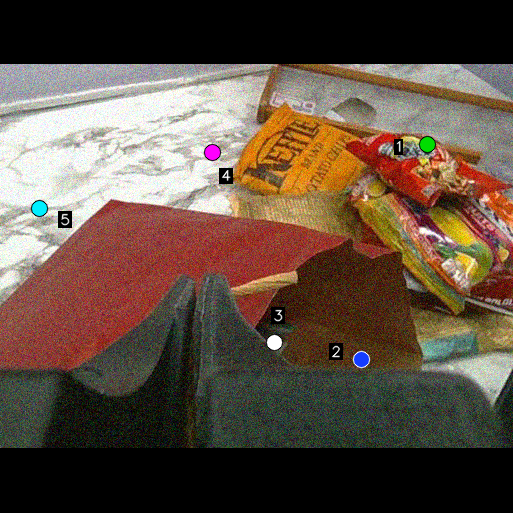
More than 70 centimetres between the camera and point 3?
nope
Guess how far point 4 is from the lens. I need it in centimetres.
roughly 64.1 centimetres
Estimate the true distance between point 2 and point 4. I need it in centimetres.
roughly 37.1 centimetres
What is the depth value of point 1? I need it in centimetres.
roughly 49.9 centimetres
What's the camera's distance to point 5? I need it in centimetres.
roughly 53.4 centimetres
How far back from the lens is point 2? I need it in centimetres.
roughly 37.9 centimetres
